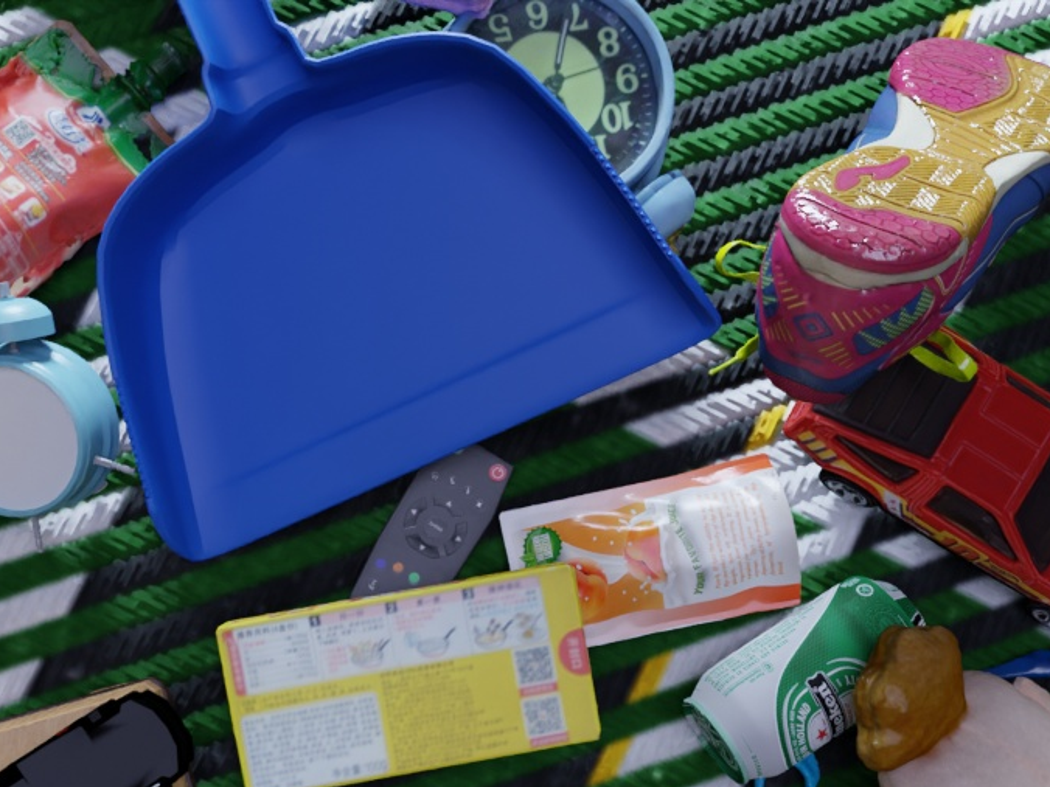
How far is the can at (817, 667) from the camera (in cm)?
61.0
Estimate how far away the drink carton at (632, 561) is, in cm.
62.3
